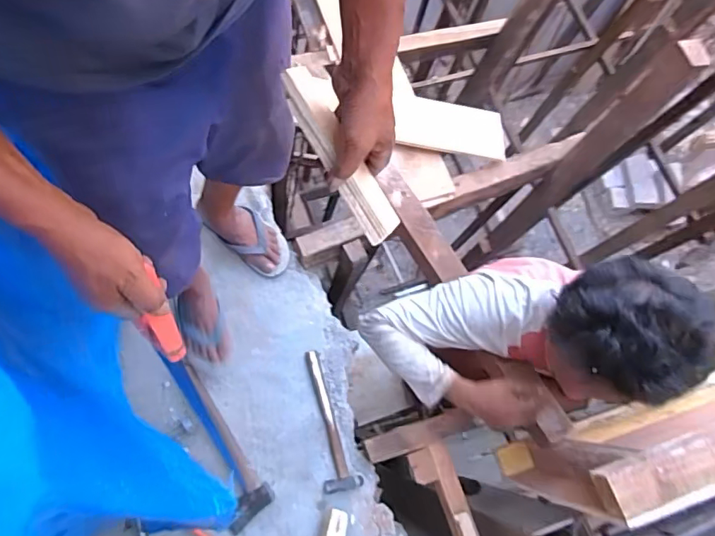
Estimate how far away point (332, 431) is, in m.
1.06
